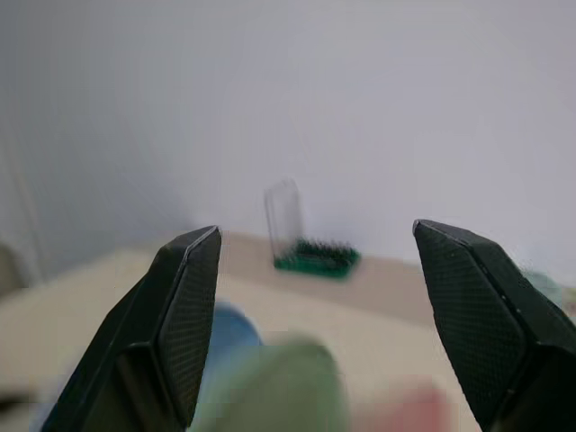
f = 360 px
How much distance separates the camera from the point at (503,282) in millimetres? about 65 millimeters
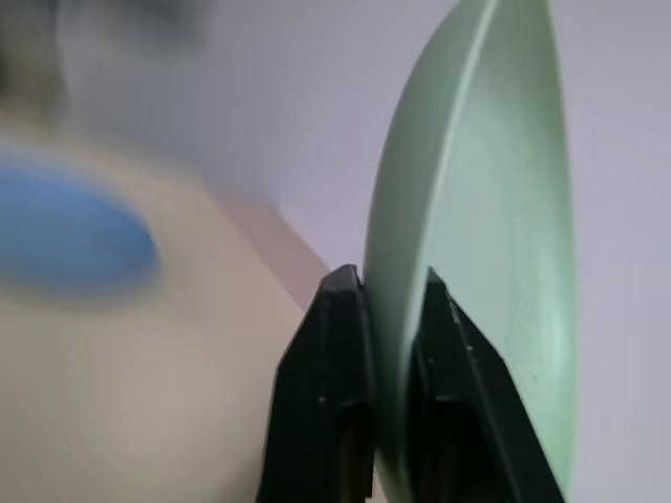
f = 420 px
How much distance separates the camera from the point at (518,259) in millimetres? about 188 millimeters
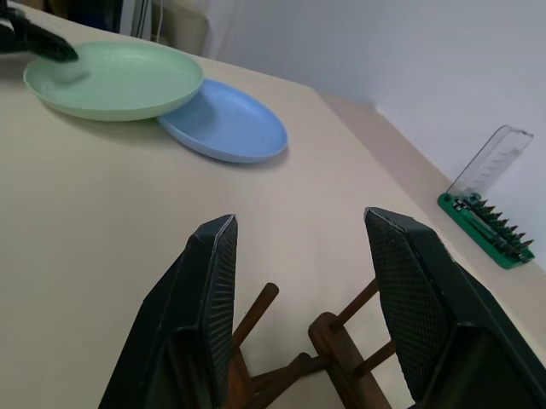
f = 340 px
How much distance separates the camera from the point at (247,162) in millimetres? about 391 millimeters
